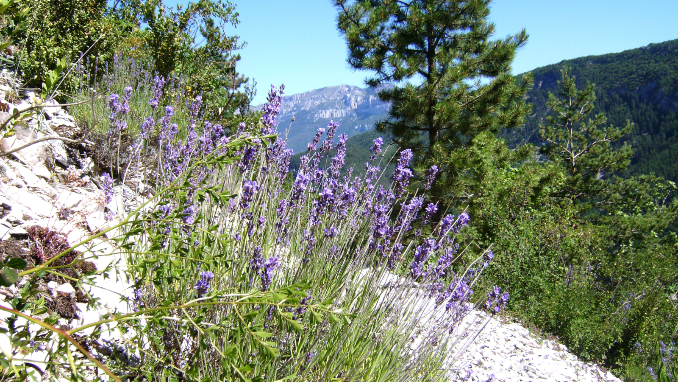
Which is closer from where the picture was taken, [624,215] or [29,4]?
[29,4]

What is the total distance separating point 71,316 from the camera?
7.24 ft

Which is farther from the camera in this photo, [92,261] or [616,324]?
[616,324]

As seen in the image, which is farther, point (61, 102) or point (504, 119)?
point (504, 119)

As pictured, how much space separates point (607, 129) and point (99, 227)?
21.7 meters

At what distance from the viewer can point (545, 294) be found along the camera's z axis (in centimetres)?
542

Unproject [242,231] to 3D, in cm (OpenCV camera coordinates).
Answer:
(-58, 24, 214)

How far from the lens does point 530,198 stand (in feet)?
31.8

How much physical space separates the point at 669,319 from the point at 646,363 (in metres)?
1.50

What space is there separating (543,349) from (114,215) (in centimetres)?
476

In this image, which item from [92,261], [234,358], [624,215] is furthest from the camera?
[624,215]

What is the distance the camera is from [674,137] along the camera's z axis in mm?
58031

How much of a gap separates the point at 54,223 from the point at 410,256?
3427mm

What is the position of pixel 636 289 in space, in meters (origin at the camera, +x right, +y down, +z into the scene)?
(5.58, 1.85, 6.71)

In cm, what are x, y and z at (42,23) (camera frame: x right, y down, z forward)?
(-415, -233, 500)

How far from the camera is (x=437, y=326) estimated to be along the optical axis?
94.1 inches

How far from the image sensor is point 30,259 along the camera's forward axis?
2369 mm

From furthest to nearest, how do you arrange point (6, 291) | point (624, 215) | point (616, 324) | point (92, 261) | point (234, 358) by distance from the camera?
1. point (624, 215)
2. point (616, 324)
3. point (92, 261)
4. point (6, 291)
5. point (234, 358)

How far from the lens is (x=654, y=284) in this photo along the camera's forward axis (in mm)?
6820

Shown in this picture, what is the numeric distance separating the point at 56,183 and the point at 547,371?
523 centimetres

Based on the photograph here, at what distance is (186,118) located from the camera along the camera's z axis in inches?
195

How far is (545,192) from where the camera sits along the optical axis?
11156 millimetres

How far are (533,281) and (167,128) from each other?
5.45m
